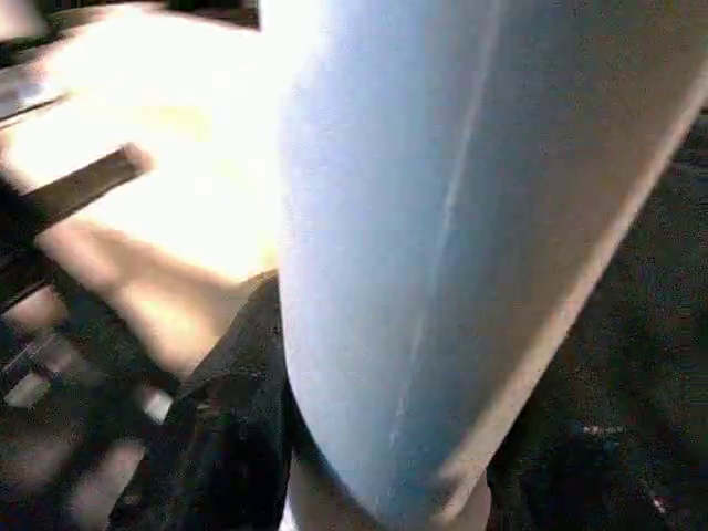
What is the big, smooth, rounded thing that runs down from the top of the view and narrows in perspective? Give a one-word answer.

Tube

From the camera, how far is the spot at (441, 222), in cm? Just the number.

4.5

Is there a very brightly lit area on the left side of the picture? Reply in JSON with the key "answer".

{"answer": "yes"}

Where along the depth axis is the spot at (407, 201), counting from the camera, in cm? Just the number.

4.5

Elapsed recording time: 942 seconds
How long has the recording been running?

The recording has been running for 942 seconds.

need distance the spot at (441, 222) to the spot at (135, 511)
Answer in cm. Just the number.

4.8

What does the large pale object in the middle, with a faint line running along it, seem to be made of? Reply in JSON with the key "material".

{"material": "plastic"}

